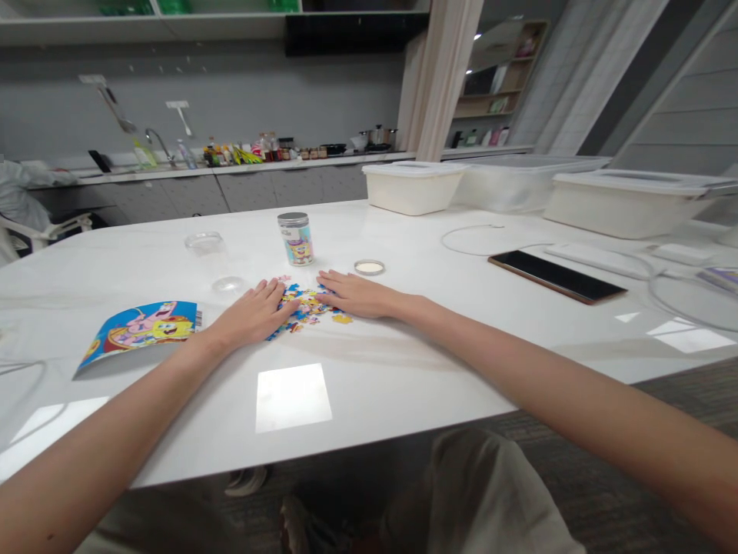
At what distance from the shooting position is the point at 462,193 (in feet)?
2.543

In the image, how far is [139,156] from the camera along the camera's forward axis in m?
1.669

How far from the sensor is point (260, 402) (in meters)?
1.869

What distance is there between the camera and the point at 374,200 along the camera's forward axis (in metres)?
0.821

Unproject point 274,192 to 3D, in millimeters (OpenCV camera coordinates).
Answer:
(-783, -929, 1861)

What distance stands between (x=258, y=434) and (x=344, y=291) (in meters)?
2.120

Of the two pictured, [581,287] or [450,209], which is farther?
[450,209]

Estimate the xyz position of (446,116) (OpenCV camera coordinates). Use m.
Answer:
(0.497, -1.435, 1.738)

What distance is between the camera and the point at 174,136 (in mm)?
1709

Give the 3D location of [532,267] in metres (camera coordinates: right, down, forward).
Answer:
(0.267, -0.021, 0.463)

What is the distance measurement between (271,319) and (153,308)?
17.6 centimetres

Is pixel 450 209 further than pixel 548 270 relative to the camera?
Yes

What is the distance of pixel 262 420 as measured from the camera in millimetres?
1700

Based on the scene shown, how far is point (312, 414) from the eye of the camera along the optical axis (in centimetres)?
188.7

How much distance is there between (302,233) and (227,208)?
6.257 feet

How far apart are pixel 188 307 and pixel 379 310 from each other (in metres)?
0.274

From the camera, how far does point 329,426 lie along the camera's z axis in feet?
6.247

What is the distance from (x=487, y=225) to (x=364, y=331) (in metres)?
0.525

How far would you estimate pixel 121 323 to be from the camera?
25.5 cm

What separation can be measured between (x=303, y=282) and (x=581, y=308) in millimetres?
391
